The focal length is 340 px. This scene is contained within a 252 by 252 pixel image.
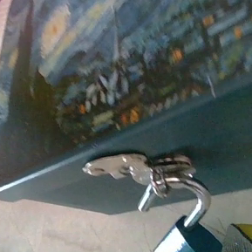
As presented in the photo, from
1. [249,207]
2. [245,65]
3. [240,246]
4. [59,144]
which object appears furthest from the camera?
[249,207]

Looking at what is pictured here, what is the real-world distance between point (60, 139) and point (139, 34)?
42 mm

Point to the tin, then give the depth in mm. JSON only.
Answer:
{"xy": [187, 18], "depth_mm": 79}

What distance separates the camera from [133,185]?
13.3cm

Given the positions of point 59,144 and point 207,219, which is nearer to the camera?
point 59,144

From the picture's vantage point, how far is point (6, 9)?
500mm

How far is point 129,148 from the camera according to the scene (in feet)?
0.307

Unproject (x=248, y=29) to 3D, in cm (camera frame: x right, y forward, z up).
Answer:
(2.3, 6.6, 1.8)

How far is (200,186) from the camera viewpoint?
10.8cm

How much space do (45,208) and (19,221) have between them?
40mm

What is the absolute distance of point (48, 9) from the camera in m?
0.150

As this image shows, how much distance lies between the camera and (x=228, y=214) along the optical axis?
0.466 ft

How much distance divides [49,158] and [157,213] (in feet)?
0.252

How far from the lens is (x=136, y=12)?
9.6 cm

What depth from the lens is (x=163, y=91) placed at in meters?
0.080

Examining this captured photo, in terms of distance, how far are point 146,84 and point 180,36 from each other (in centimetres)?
1.4

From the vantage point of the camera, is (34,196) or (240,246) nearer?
(240,246)

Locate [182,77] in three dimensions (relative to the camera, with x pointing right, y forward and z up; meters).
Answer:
(0.012, 0.076, 0.011)
